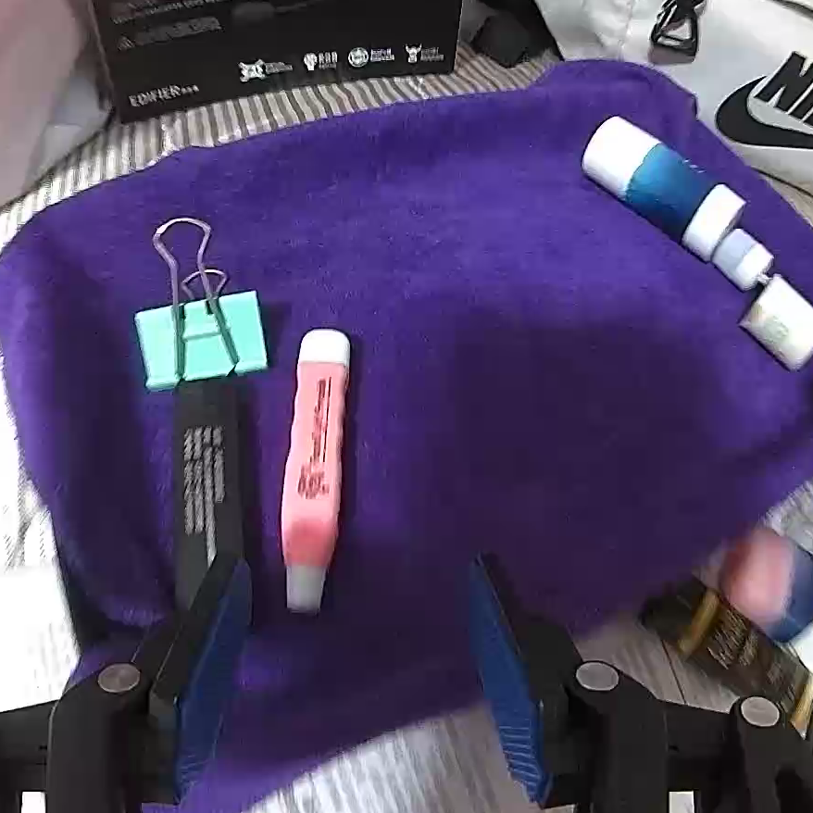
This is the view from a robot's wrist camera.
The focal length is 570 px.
1. need width of the pink plastic flashlight pen
17 millimetres.
2. Depth estimate for the pink plastic flashlight pen, please.
A. 82 millimetres B. 320 millimetres C. 162 millimetres
C
3. Determine whether the purple fleece towel or the black bar is closer to the camera.
A. the black bar B. the purple fleece towel
A
